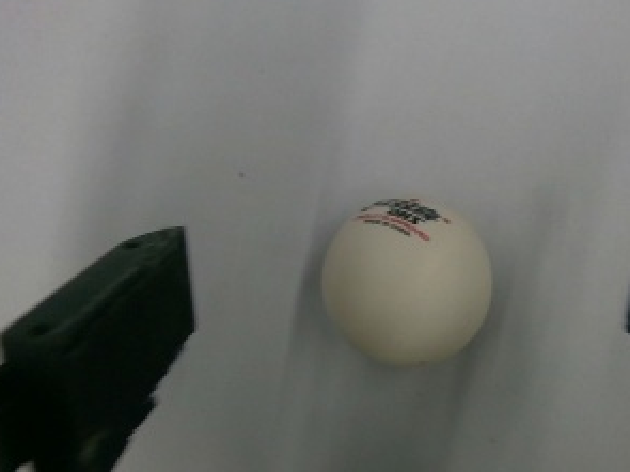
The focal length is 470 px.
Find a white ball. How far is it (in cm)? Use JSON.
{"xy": [404, 268], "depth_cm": 9.7}
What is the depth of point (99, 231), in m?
0.147
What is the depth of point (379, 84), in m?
0.135
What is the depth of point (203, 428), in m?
0.145
